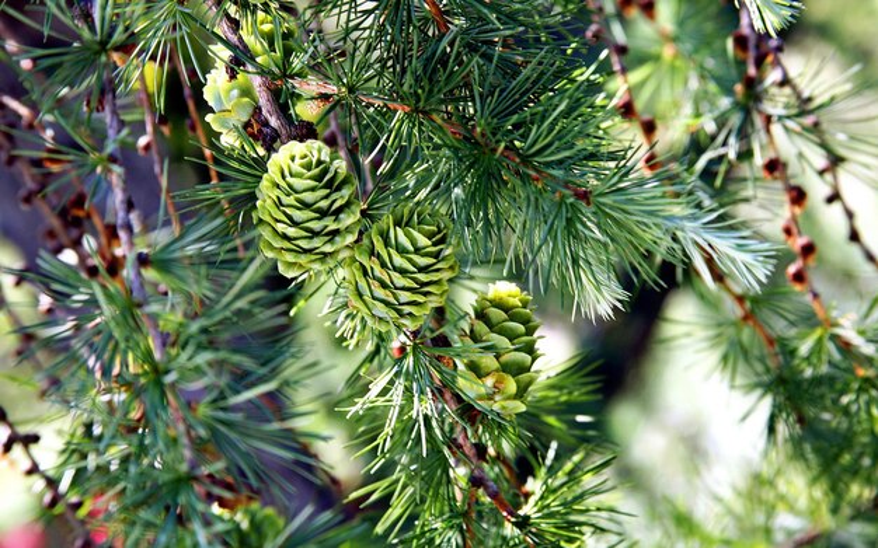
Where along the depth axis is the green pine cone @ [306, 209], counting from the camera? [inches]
approximately 12.6 in
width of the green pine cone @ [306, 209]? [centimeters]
approximately 2.4 cm
